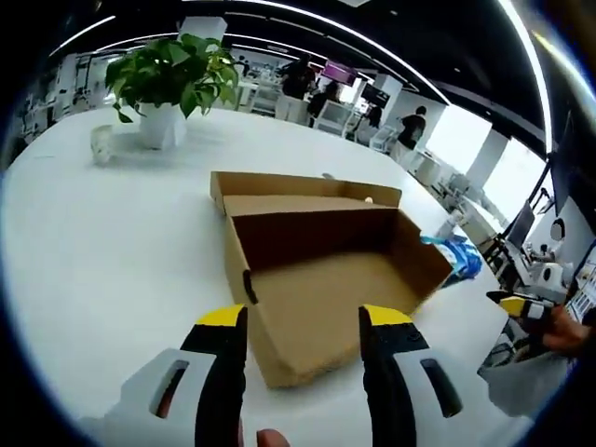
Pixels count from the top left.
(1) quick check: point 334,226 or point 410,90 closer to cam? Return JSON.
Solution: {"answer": "point 334,226"}
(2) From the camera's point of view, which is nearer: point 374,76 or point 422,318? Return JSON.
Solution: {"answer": "point 422,318"}
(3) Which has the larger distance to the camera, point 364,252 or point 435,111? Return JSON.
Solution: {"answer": "point 435,111"}
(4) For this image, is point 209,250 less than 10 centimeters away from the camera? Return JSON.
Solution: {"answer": false}
